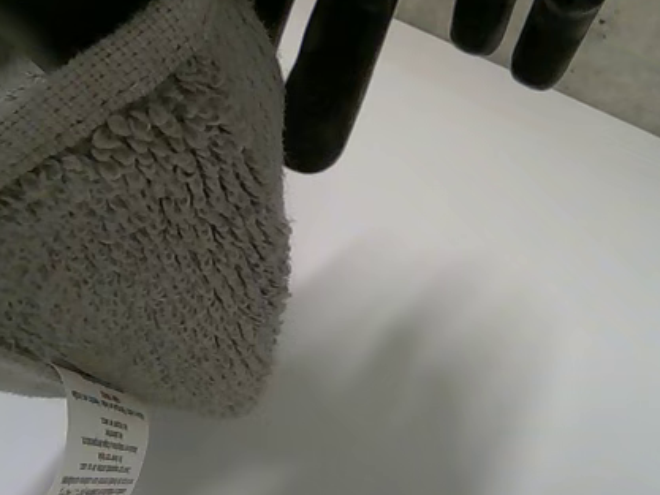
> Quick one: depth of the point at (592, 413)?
36.0 cm.
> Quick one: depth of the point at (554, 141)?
55.6 cm.
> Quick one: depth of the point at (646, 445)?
35.3 cm.
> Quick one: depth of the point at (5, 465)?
26.2 cm.
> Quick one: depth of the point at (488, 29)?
17.9 cm.
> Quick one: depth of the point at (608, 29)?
61.2 cm.
